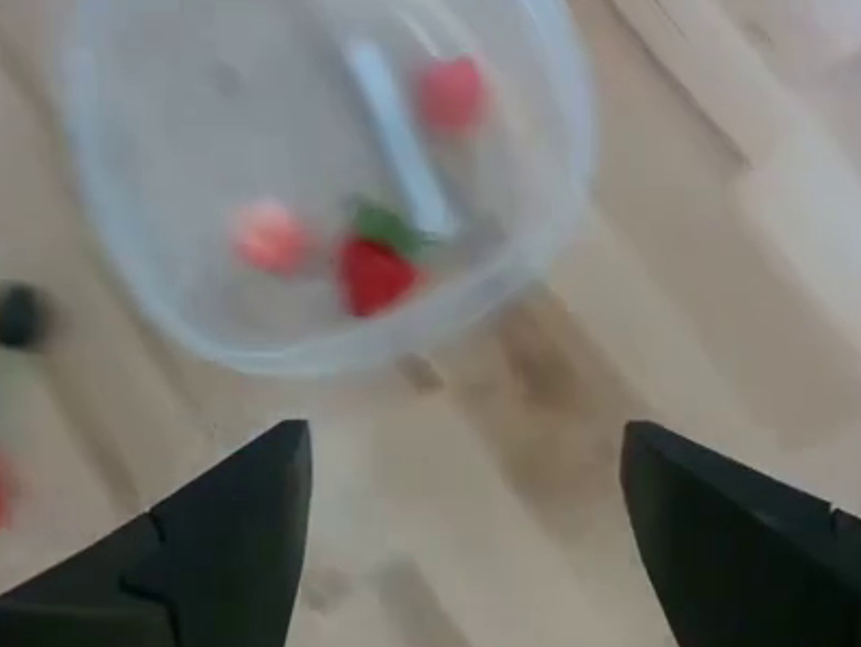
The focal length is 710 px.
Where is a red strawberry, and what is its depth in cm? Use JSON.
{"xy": [375, 271], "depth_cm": 24.6}
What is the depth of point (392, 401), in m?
0.271
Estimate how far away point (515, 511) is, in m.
0.263
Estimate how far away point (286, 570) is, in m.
0.090
